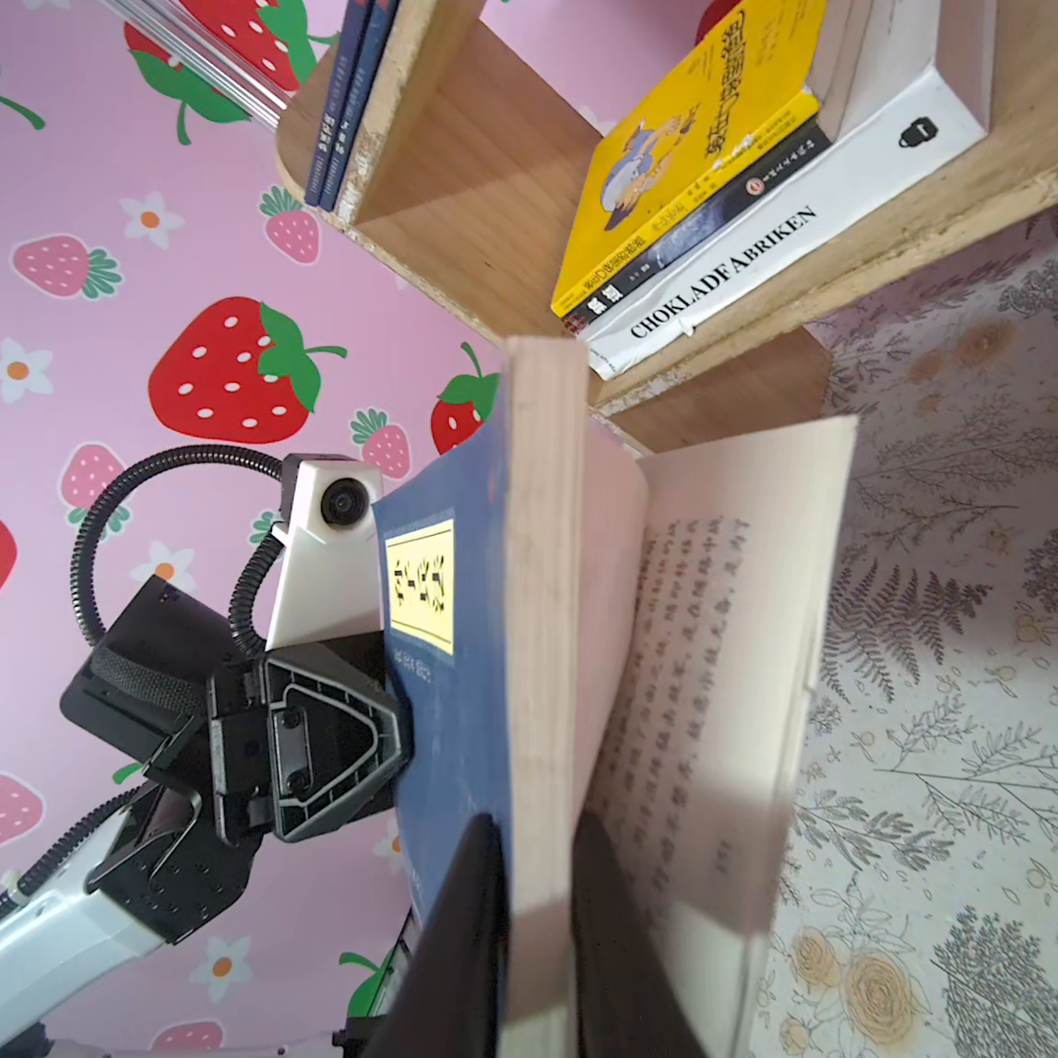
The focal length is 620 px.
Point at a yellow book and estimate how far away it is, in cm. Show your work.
Position in the image: (733, 98)
Endpoints: (562, 264), (825, 11)
Span in the image = √((825 − 562)² + (264 − 11)²) = 365 px
Actual span ≈ 20.3 cm
Depth = focal length × actual span / span in the image = 620 × 20.3 / 365 = 34.5 cm
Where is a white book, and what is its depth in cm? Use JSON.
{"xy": [918, 105], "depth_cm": 24.2}
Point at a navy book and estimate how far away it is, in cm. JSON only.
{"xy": [352, 32], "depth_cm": 27.2}
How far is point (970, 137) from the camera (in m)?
0.24
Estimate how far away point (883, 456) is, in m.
0.49
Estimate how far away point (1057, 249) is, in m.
0.45
